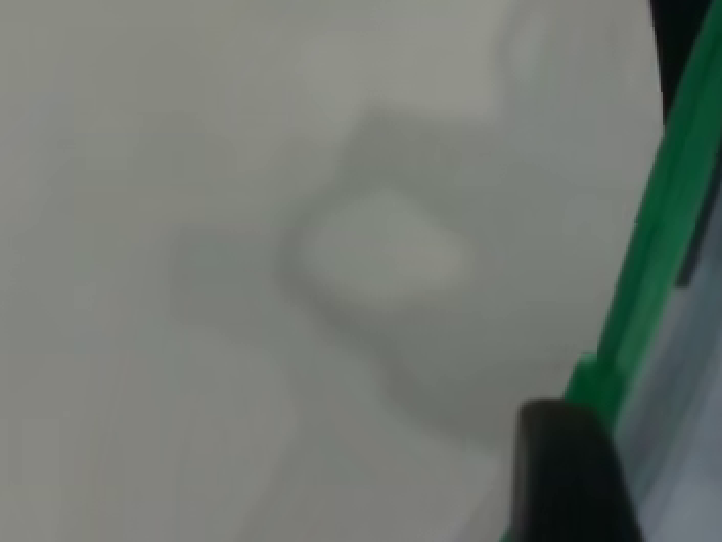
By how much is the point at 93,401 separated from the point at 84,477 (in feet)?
0.06

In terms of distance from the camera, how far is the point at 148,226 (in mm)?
325

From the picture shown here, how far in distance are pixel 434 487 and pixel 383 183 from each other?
0.08m

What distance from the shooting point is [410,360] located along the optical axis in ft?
1.00

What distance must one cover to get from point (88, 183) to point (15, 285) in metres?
0.03

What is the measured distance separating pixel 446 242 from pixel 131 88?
9.7cm

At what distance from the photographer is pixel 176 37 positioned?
341mm

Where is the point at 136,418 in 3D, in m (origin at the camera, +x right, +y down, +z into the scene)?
(-0.055, 0.036, 0.307)

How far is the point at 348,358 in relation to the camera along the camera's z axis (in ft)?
1.01

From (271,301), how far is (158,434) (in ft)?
0.14

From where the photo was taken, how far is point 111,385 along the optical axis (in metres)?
0.31

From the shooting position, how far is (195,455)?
30.2 cm

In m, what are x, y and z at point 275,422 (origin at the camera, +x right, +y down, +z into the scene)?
(-0.021, 0.036, 0.303)

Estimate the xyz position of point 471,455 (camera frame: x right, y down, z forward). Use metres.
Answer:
(0.026, 0.043, 0.295)

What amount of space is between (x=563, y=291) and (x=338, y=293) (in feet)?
0.18

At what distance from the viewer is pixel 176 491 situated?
0.30m

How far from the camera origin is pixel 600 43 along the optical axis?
0.33 metres

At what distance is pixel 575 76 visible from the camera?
32.4 cm
